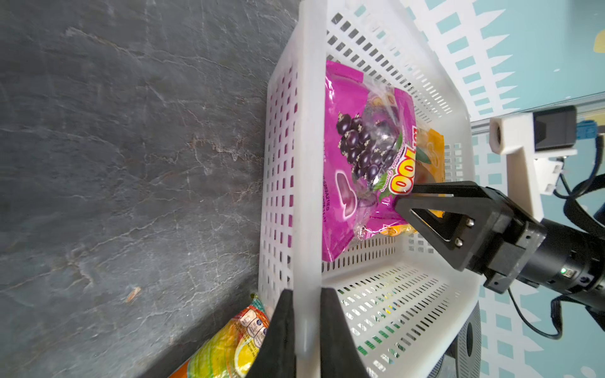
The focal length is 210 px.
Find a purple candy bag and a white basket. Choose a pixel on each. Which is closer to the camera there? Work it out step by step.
Purple candy bag: pixel (370, 120), depth ≈ 17.0 cm
White basket: pixel (400, 286), depth ≈ 26.0 cm
Compare the depths: 17.0 < 26.0
Answer: purple candy bag
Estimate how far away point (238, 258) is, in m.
0.17
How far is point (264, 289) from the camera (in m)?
0.17
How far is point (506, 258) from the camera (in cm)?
17.5
